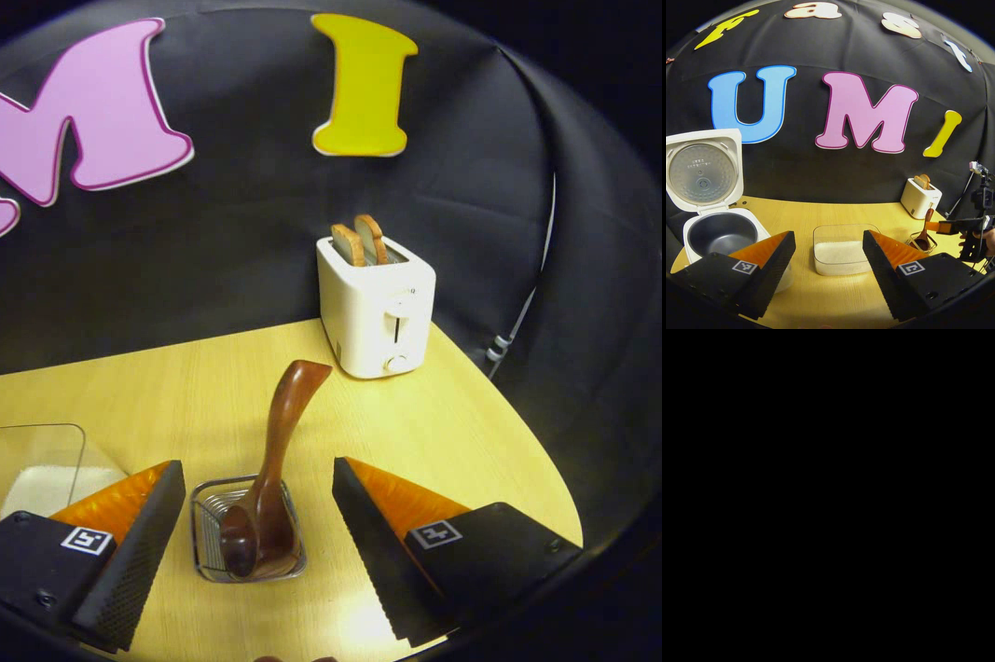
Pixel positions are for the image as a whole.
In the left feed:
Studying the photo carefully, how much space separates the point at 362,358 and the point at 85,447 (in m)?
0.359

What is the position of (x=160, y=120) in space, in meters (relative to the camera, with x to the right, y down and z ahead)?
(-0.166, -0.279, 0.218)

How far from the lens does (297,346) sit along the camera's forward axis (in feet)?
1.642

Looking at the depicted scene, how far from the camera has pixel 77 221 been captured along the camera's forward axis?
259 mm

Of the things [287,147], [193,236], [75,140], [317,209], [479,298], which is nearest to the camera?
[75,140]

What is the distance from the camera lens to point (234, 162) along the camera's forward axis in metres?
0.312

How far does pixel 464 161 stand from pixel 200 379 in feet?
1.969

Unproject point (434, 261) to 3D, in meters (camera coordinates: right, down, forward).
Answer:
(0.196, -0.141, 0.520)

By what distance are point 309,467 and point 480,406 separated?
0.816 feet

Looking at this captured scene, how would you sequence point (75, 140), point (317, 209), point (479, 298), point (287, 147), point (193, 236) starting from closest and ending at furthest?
point (75, 140) → point (287, 147) → point (193, 236) → point (317, 209) → point (479, 298)

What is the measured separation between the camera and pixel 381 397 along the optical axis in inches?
15.59

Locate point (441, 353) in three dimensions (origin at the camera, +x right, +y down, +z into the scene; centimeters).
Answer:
(18.5, 4.0, 47.3)

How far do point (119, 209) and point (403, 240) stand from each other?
44.3 cm

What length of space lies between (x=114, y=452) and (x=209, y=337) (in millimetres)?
293

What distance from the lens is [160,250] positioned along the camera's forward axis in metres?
0.358

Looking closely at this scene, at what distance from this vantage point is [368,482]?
0.388 feet

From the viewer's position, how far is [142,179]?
266 mm

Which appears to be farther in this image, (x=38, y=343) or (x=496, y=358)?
(x=496, y=358)

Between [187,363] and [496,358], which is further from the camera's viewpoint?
[496,358]

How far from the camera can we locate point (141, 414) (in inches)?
13.99

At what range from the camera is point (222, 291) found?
1.499ft

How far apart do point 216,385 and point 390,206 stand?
42.5 centimetres

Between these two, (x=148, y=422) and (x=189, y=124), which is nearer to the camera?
(x=189, y=124)
